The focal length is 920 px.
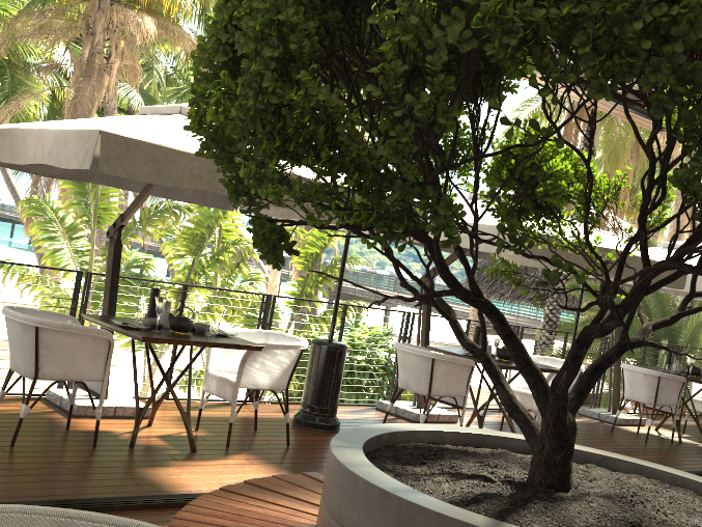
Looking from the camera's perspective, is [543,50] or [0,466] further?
[0,466]

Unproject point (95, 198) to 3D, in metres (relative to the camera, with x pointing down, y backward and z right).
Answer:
(-0.93, -13.18, -3.64)

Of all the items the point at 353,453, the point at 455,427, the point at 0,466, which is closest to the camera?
the point at 353,453

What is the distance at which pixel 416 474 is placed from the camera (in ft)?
9.43

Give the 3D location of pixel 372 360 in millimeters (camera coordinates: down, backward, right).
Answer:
(1590, -15084, 358)

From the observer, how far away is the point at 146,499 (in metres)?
4.78

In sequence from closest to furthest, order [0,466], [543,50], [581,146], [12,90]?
1. [543,50]
2. [0,466]
3. [581,146]
4. [12,90]

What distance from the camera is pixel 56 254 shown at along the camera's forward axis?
1306 cm

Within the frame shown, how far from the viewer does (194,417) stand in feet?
23.7

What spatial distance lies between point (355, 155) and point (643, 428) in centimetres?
993

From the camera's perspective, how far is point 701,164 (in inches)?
64.7

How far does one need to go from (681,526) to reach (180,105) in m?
4.27

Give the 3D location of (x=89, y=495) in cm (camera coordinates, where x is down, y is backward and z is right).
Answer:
(120, -480, -136)

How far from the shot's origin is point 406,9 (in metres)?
1.75

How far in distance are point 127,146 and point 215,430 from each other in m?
2.82

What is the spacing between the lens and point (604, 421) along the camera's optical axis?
11.0m

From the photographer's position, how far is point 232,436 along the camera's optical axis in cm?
678

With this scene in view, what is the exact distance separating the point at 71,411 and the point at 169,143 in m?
2.19

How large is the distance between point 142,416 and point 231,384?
67cm

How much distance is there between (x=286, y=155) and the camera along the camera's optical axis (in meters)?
2.07

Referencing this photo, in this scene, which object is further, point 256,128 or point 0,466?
point 0,466

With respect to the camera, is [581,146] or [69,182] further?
[581,146]

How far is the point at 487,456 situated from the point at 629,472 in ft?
2.22
